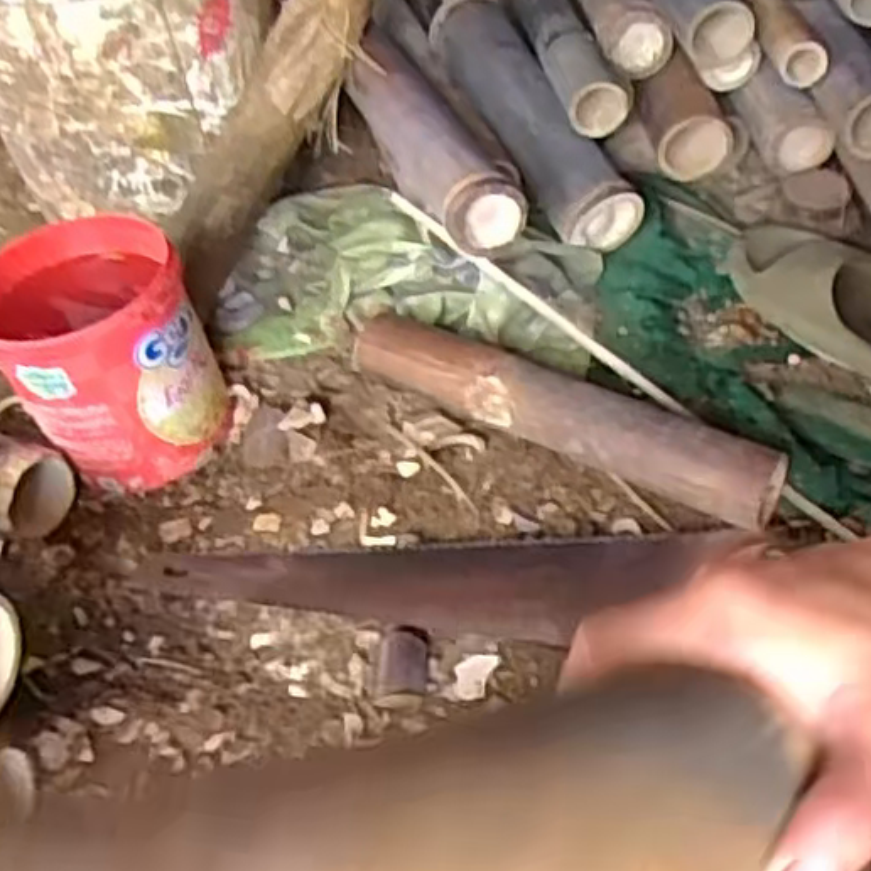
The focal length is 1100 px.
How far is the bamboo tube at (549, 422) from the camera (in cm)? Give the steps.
Edge pixels: (354, 332), (778, 498)
Actual size ≈ 34.3 cm
Size in pixels = sqrt((778 - 354)^2 + (498 - 332)^2) = 455 px
Distance = focal length * actual size / size in pixels = 1100 * 34.3 / 455 = 82.9 cm
